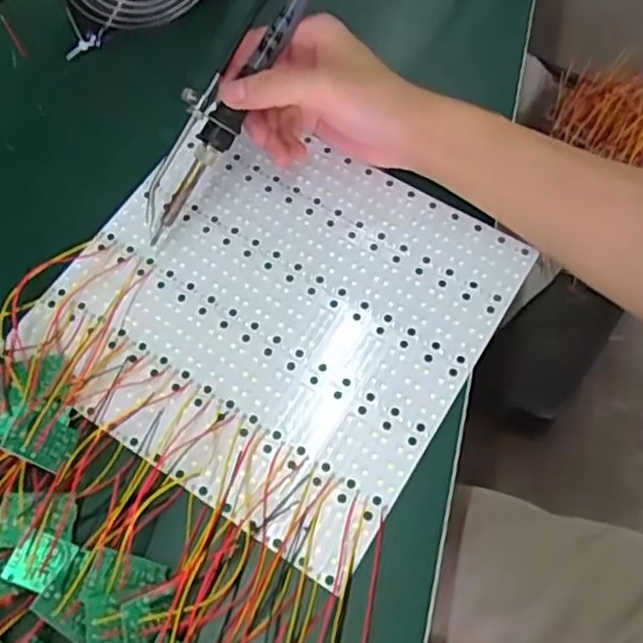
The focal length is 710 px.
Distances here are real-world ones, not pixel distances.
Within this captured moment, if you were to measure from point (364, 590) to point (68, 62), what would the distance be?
0.405 m

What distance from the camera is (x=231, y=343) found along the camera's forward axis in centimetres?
41.8

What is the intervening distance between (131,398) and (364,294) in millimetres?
147

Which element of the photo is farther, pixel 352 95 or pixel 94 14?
pixel 94 14

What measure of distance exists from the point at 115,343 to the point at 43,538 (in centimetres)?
11.1

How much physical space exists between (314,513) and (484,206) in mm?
208

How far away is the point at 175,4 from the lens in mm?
497

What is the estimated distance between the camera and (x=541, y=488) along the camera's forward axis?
3.539 ft

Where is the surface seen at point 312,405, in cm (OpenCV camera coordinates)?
(-0.5, 4.6, 40.3)

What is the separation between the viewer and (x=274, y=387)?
0.407 metres

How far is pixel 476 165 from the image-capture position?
416 millimetres

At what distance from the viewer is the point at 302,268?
434 mm

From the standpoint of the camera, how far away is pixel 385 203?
0.452m

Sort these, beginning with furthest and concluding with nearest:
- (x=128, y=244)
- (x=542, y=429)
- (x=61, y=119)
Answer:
(x=542, y=429) > (x=61, y=119) > (x=128, y=244)

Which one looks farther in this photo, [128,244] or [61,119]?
[61,119]

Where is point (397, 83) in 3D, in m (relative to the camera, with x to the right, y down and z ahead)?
(0.045, -0.140, 0.411)

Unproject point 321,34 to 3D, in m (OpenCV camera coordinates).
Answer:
(0.000, -0.170, 0.412)

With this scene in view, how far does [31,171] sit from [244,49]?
0.582 feet

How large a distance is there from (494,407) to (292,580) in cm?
74.6

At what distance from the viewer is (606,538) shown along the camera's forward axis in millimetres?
504

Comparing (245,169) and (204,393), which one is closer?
(204,393)

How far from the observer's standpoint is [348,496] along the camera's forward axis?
38.3cm

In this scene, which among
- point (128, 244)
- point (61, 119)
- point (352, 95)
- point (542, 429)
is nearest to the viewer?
point (352, 95)
